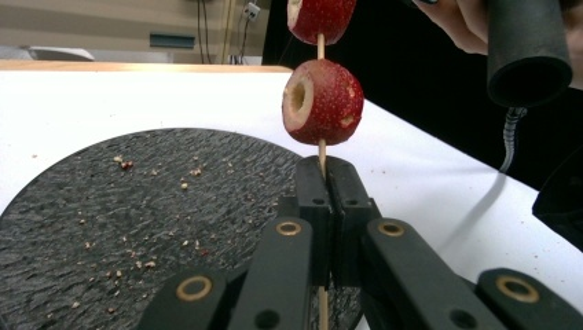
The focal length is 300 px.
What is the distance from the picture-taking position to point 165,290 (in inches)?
2.23

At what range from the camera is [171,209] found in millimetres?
198

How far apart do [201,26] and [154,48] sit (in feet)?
0.867

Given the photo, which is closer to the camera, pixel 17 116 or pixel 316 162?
pixel 316 162

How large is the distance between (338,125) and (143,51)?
1679mm

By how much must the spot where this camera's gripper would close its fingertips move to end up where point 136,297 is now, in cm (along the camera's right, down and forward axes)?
(-8.4, 5.6, 2.9)

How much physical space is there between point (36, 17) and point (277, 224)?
1.680m

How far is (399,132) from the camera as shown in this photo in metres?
0.450

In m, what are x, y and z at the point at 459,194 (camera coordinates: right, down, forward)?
(0.188, 0.033, 0.332)

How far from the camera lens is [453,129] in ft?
1.984

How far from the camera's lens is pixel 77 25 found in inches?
51.44

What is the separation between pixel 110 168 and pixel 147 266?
84mm

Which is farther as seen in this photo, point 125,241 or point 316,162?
point 125,241

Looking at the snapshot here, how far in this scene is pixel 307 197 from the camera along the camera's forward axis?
0.272ft

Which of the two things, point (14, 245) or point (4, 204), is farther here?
point (4, 204)

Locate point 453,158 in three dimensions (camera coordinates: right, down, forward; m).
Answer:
(0.225, -0.009, 0.416)

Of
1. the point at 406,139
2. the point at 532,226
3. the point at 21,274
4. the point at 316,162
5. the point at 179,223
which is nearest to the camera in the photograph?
the point at 316,162

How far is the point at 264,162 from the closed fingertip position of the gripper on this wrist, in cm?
15.2

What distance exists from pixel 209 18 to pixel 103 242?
1.642 m

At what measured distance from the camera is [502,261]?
0.825 feet

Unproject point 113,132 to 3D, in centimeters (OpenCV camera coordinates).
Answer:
(-16.2, -3.0, 26.9)

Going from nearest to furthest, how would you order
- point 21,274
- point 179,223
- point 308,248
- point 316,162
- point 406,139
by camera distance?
1. point 308,248
2. point 316,162
3. point 21,274
4. point 179,223
5. point 406,139

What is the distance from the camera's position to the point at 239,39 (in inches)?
66.18

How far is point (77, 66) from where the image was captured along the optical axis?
41.4 cm

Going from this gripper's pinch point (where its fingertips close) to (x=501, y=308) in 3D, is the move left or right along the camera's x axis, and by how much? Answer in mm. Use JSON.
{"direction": "right", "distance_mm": 27}

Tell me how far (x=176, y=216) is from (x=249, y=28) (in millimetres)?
1688

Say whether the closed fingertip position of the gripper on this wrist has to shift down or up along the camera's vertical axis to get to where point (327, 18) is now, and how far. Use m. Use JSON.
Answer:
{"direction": "up", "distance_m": 0.060}
